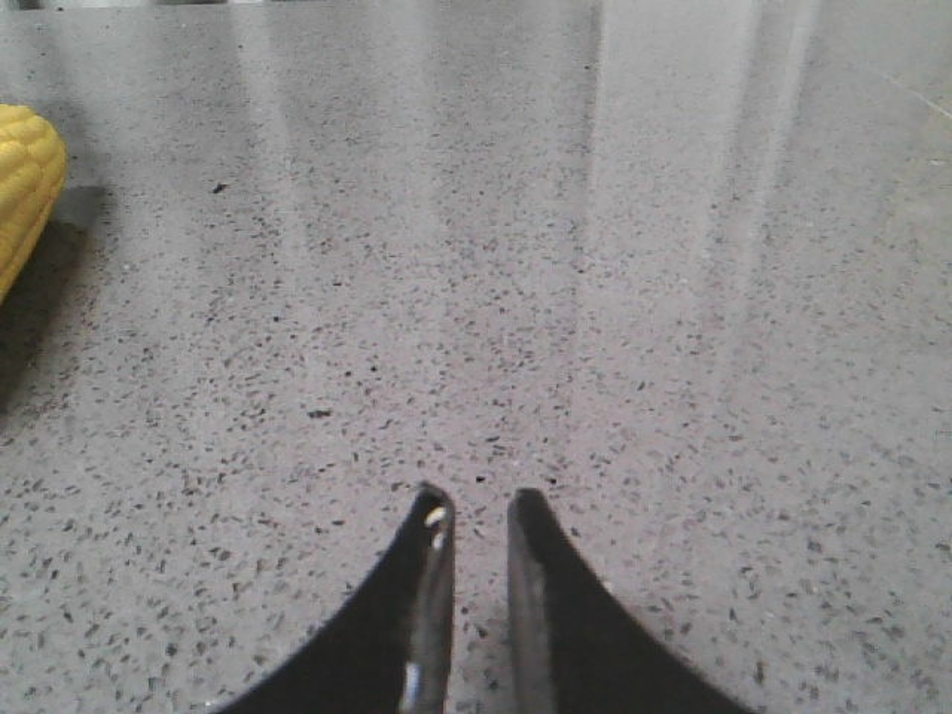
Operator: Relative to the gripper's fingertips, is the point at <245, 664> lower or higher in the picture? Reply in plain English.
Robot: The point at <245, 664> is lower in the picture.
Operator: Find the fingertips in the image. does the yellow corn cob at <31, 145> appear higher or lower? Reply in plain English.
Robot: The yellow corn cob at <31, 145> is higher in the image.
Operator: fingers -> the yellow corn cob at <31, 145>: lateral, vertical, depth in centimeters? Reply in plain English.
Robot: 15.6 cm left, 4.5 cm up and 16.9 cm forward.
